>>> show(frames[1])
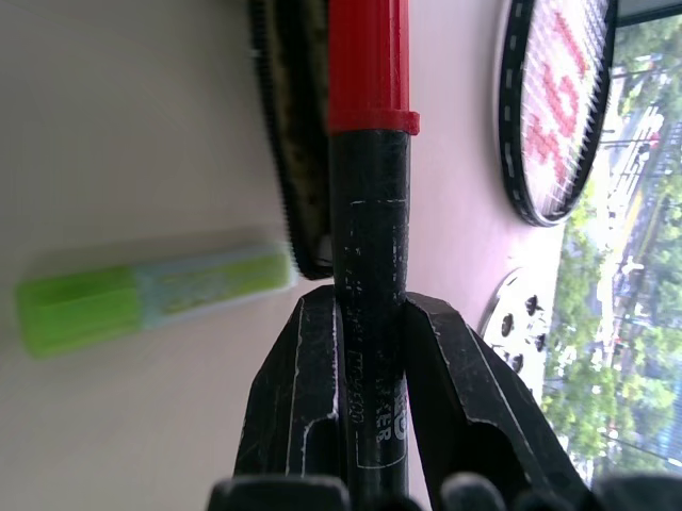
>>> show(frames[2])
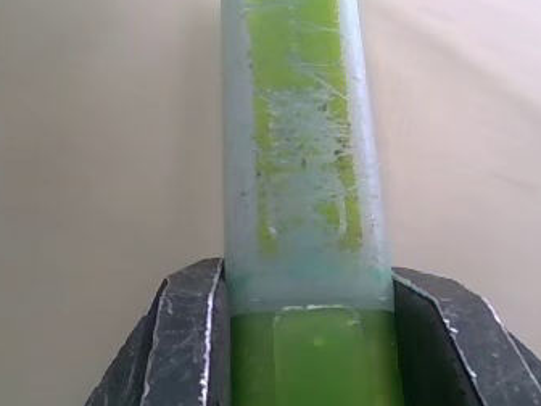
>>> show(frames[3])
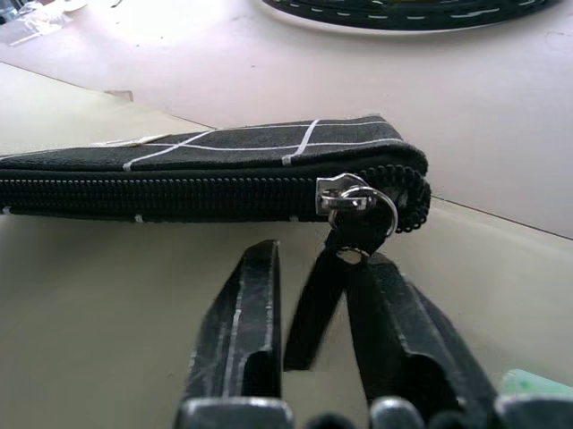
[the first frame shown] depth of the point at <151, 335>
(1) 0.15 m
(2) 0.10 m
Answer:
1
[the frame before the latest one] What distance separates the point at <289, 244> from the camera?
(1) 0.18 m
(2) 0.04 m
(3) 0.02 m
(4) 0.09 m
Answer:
4
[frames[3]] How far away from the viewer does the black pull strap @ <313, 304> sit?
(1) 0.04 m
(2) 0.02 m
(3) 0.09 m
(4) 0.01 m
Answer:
3
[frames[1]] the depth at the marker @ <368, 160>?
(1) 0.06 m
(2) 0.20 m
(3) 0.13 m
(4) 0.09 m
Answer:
4
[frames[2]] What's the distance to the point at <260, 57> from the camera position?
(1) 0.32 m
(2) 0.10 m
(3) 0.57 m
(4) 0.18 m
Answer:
2
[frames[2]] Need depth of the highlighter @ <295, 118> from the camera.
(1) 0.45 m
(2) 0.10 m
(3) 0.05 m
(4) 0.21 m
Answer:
2
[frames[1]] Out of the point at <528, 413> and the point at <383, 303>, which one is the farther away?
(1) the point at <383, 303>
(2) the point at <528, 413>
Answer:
1
